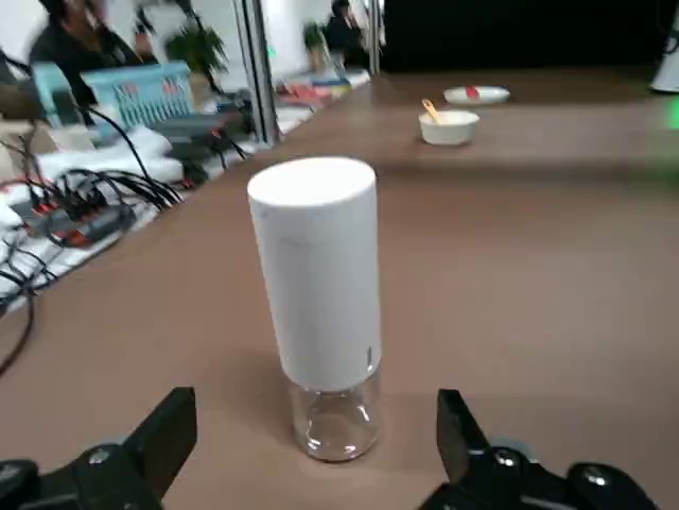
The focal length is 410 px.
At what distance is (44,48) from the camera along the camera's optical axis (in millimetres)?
1453

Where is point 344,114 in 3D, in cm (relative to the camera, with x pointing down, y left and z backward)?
(-41.6, -0.8, -116.6)

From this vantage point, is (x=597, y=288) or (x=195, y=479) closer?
(x=195, y=479)

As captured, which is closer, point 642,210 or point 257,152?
point 642,210

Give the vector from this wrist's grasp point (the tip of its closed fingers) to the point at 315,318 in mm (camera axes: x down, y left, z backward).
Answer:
(-24, 4, -39)

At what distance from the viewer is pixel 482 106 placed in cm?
112.4

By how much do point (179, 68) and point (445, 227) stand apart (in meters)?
1.07

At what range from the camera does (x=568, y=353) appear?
0.32 m

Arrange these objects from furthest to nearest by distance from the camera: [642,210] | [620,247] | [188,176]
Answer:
[188,176], [642,210], [620,247]

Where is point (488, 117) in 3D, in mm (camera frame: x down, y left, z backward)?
(-354, -363, -1011)

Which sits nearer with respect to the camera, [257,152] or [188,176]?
[188,176]

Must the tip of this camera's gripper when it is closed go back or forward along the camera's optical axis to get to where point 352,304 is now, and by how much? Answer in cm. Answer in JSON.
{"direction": "forward", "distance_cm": 4.0}

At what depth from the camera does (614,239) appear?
1.535 feet

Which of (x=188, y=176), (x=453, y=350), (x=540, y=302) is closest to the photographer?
(x=453, y=350)

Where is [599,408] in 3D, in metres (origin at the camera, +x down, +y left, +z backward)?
(0.101, -0.176, -0.278)

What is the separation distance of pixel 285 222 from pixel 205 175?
669 mm

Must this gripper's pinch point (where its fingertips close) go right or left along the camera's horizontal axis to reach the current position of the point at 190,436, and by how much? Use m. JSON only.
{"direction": "left", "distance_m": 0.042}

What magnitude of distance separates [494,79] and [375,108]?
600 millimetres

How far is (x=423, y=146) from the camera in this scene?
83.9cm

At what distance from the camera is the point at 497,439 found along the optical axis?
26.3 centimetres

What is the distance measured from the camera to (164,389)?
12.75 inches

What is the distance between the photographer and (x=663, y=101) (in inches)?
39.70

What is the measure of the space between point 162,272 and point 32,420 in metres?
0.20

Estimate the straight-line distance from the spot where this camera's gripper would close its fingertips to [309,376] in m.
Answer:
0.07

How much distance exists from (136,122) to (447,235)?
41.42 inches

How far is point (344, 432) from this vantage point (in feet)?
0.82

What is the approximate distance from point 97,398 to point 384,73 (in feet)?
5.99
